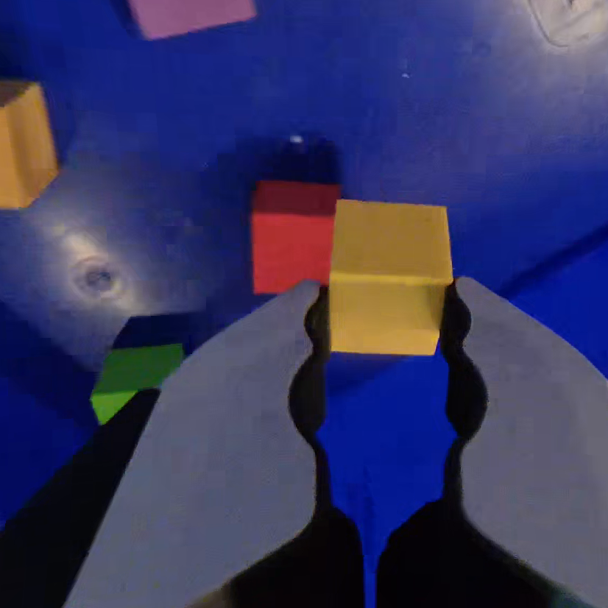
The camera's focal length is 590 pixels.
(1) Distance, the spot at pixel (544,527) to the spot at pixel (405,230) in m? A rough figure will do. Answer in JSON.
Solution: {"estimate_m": 0.08}
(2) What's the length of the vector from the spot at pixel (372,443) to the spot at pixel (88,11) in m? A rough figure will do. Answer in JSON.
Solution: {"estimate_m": 0.15}
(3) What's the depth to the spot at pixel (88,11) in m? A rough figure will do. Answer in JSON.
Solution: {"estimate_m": 0.16}
